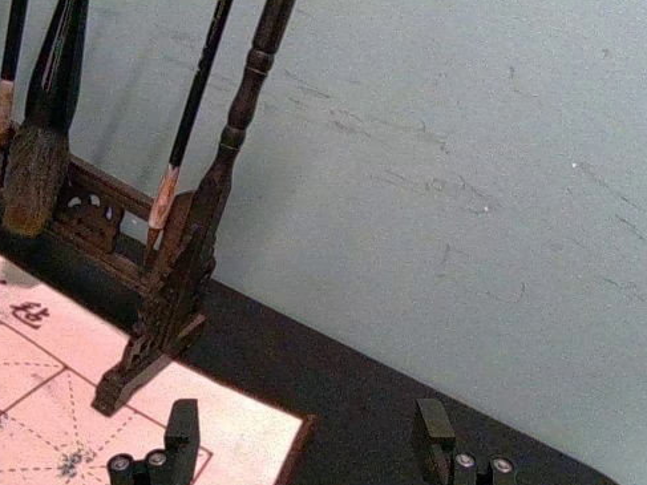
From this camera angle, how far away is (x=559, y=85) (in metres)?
0.353

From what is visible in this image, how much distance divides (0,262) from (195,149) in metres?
0.169

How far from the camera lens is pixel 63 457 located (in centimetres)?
24.8

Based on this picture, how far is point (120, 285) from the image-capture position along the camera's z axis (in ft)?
1.265

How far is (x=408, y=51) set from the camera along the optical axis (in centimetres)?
36.6

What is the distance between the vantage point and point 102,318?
34.7 centimetres

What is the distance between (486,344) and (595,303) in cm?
8.2

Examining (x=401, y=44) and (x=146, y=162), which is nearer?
(x=401, y=44)

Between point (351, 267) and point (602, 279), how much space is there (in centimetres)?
17.9

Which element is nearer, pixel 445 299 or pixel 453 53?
pixel 453 53

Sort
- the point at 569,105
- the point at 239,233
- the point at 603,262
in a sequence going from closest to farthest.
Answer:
the point at 569,105
the point at 603,262
the point at 239,233

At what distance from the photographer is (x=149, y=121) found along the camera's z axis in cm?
42.3

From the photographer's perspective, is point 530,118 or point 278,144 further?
point 278,144

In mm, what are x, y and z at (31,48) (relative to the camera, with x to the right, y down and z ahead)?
(-251, -167, 431)

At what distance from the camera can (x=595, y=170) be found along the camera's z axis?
364mm

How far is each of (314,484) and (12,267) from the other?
252mm

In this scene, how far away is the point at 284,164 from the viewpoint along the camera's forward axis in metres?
0.409

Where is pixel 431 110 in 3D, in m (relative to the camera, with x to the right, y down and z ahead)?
(0.075, -0.092, 0.375)

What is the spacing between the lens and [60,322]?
12.83 inches

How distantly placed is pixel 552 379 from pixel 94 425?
0.332 meters

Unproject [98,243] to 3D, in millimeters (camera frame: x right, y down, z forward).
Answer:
(-139, 1, 315)

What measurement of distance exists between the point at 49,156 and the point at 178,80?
0.157 meters

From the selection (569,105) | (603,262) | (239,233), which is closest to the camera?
(569,105)
